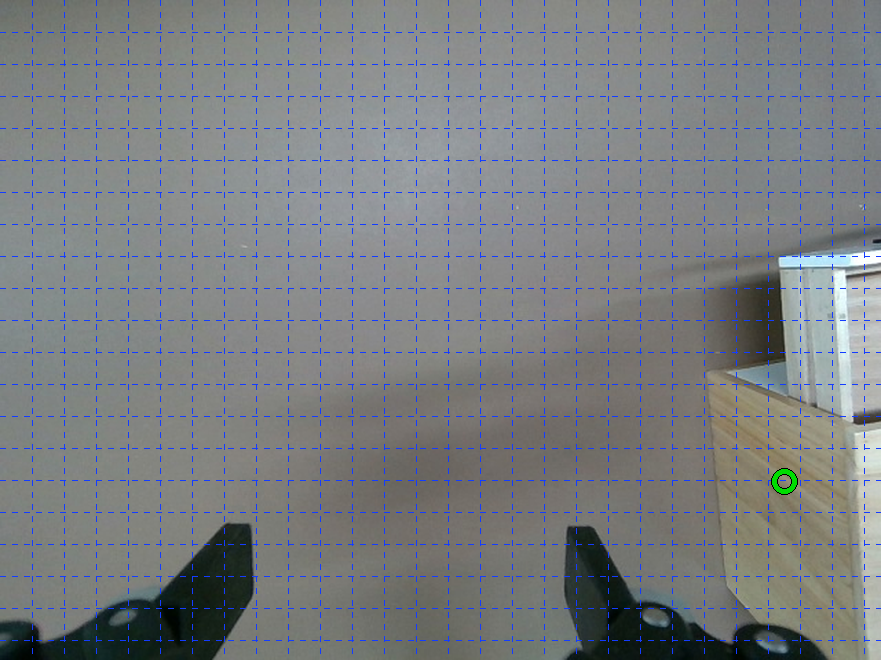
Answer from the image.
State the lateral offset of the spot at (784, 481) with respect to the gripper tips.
right by 312 mm

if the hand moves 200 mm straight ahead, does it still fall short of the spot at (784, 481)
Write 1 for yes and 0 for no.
1

